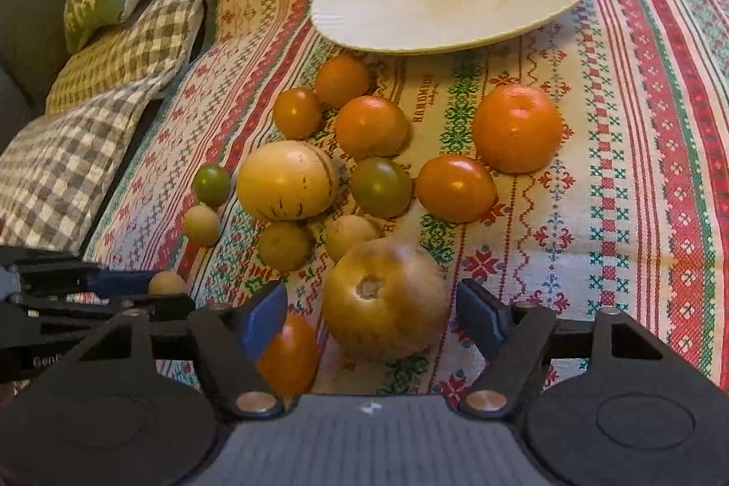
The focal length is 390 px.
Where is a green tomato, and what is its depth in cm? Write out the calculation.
Position in the image: (380, 184)
Endpoints: (354, 170), (408, 205)
Size in the image = √((408 - 354)² + (205 - 170)²) = 64 px
Physical size ≈ 3.2 cm
Distance = focal length × physical size / size in the image = 390 × 3.2 / 64 = 19.5 cm
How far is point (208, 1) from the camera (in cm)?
41.0
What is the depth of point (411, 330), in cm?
13.7
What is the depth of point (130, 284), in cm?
20.6
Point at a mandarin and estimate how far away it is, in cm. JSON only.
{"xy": [517, 125], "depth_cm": 16.2}
